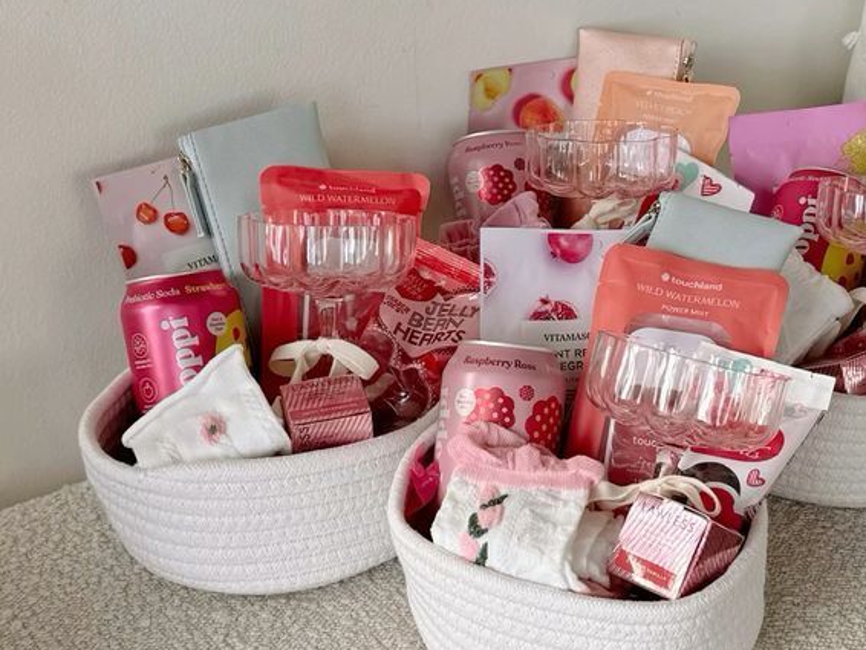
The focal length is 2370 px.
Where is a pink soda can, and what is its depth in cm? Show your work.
Pixel: (501, 396)
Edges: (438, 413), (563, 378)
Apparent span = sqrt((563 - 438)**2 + (413 - 378)**2) = 130 px
Real span ~ 8.3 cm
Distance = focal length * real span / apparent span = 2370 * 8.3 / 130 = 151.3 cm
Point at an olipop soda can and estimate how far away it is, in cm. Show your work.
Pixel: (176, 331)
Edges: (132, 392), (222, 276)
Apparent span = sqrt((222 - 132)**2 + (392 - 276)**2) = 147 px
Real span ~ 9.6 cm
Distance = focal length * real span / apparent span = 2370 * 9.6 / 147 = 154.8 cm
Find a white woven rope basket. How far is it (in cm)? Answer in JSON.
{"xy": [577, 630], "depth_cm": 140.3}
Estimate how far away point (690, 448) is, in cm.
147.7
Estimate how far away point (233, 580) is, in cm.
155.6
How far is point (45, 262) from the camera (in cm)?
163.3
